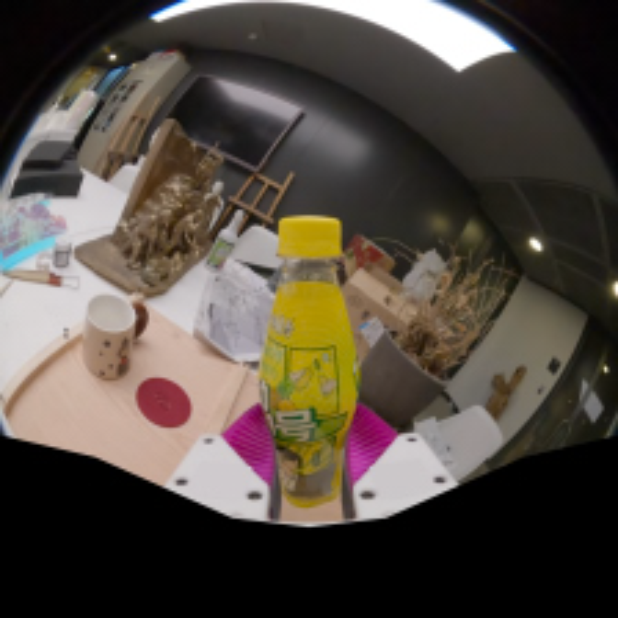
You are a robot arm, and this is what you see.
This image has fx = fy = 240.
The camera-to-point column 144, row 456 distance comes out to 0.7 feet.
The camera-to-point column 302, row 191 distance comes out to 7.4 feet.
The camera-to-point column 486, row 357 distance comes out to 10.2 feet.
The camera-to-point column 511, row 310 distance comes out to 9.9 feet.
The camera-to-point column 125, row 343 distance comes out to 0.8 feet.
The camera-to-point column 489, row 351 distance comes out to 10.2 feet.
